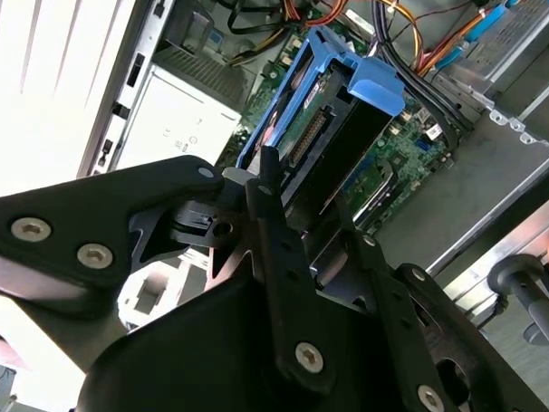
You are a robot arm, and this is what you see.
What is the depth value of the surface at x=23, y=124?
I'd say 46.9cm.
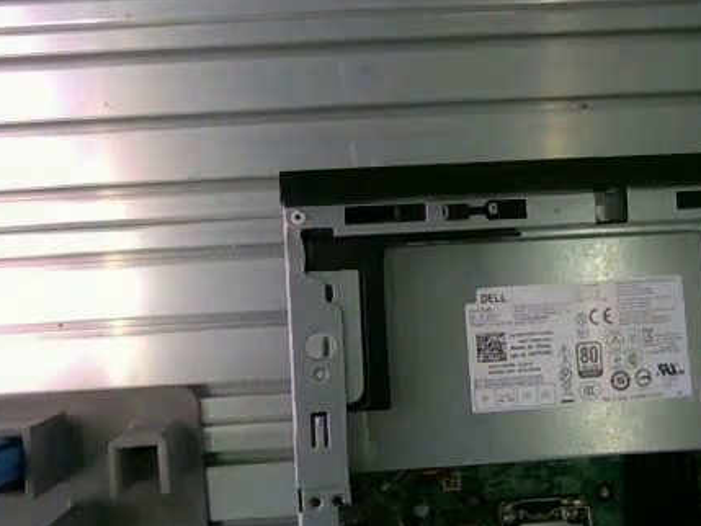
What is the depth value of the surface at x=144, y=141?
I'd say 37.8cm.
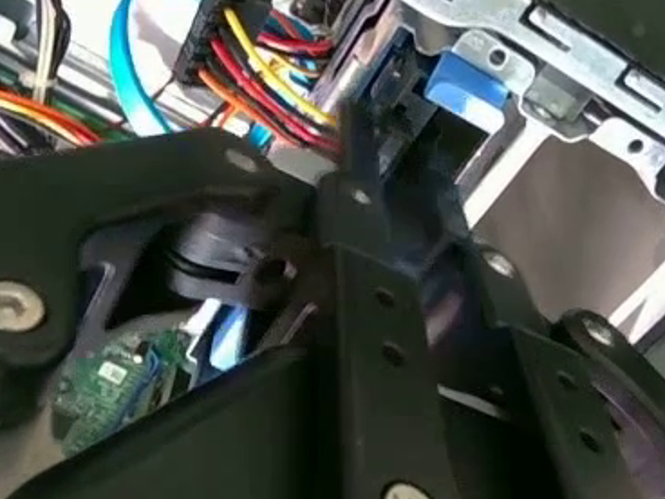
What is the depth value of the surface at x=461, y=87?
I'd say 14.0cm.
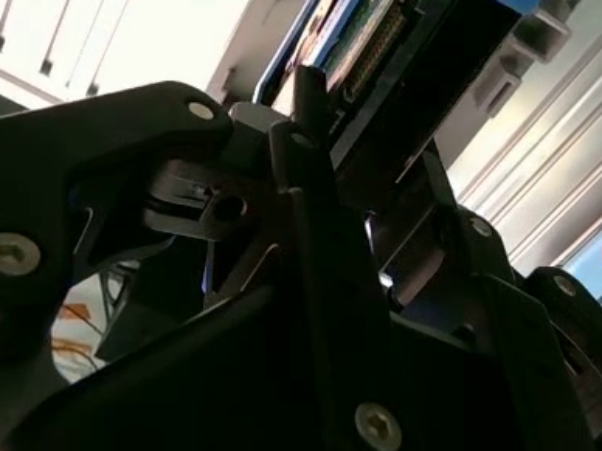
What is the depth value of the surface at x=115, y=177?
I'd say 9.4cm.
